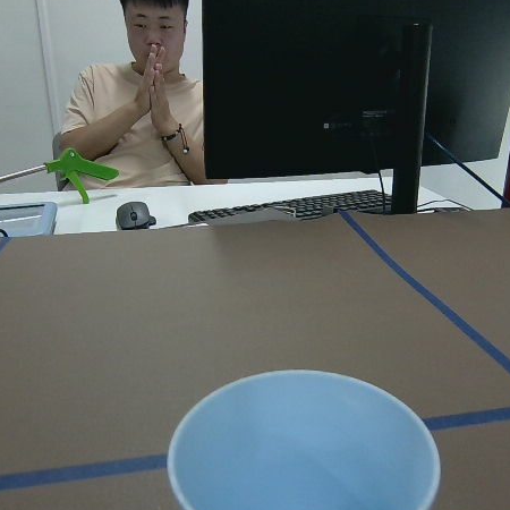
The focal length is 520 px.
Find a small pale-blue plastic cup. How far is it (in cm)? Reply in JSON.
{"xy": [287, 455], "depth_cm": 19.3}
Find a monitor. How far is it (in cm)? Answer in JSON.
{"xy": [305, 98], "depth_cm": 72.8}
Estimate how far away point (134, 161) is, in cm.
146.6
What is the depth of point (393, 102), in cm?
77.7
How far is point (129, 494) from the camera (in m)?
0.244
